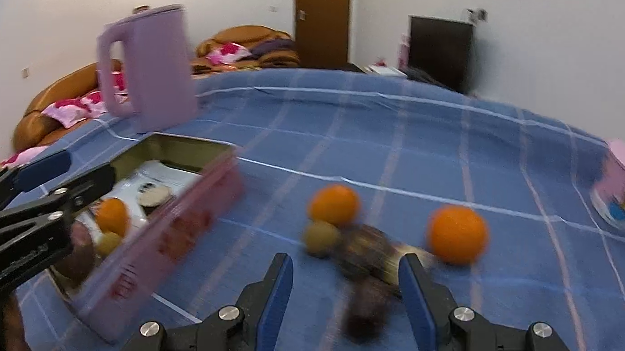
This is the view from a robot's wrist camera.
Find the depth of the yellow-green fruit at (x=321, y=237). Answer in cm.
19.2 centimetres, roughly.
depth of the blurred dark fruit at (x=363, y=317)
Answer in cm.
12.9 centimetres from the camera.
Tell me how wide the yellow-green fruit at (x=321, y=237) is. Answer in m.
Probably around 0.024 metres.
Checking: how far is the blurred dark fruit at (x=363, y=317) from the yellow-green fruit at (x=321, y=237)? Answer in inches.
They're about 2.9 inches apart.
